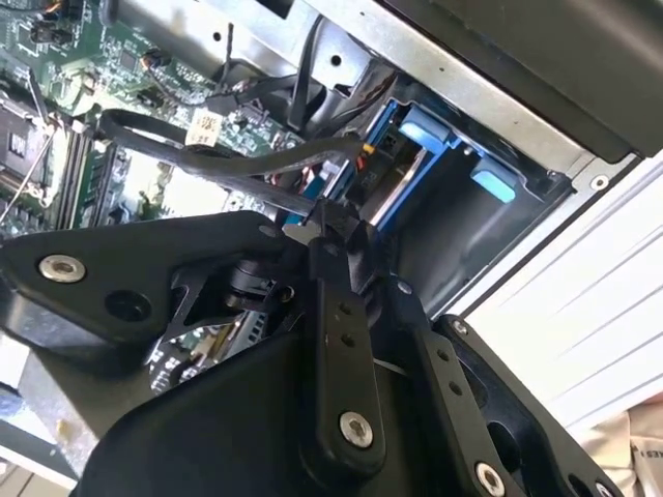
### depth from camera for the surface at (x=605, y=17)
107 millimeters

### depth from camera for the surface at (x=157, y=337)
68 millimeters

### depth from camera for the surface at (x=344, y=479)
60 millimeters

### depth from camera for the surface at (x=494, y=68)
117 millimeters

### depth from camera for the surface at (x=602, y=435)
502 millimeters

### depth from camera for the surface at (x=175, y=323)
88 millimeters

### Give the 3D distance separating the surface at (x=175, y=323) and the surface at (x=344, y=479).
49 millimeters

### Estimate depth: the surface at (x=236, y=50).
284 millimeters

